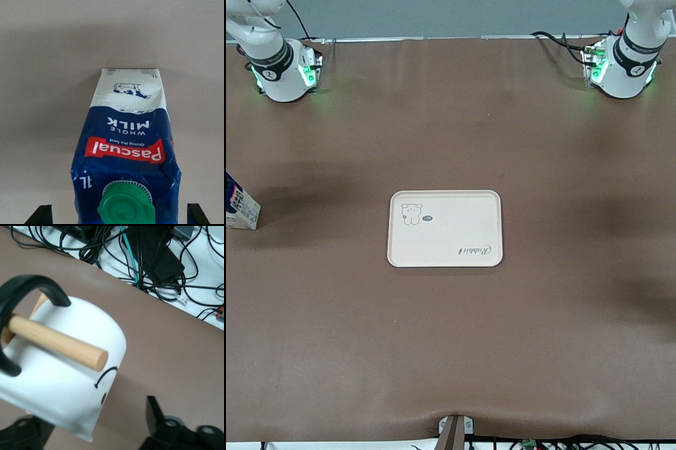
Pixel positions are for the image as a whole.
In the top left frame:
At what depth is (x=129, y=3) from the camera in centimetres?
27.4

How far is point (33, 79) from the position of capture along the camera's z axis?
1.057 feet

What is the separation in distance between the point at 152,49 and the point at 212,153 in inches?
7.67

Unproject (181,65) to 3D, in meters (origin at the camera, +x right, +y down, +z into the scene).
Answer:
(0.093, -0.062, 0.299)

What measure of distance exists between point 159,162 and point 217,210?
1.167 feet

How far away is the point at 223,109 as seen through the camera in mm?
322

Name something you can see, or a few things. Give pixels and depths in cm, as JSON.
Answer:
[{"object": "green cap", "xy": [126, 207], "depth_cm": 13.1}]

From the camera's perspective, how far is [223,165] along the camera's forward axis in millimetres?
364

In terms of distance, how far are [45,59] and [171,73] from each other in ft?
0.544

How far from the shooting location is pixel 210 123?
1.091 ft

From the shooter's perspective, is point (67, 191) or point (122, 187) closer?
point (122, 187)

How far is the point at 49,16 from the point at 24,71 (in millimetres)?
79

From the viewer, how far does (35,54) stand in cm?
30.7

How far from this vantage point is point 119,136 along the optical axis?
16.9cm

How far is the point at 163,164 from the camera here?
14.1cm

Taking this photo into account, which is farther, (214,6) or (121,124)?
(214,6)

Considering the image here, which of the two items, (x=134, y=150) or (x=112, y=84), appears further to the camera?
(x=112, y=84)

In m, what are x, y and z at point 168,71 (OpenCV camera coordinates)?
(0.076, -0.054, 0.305)
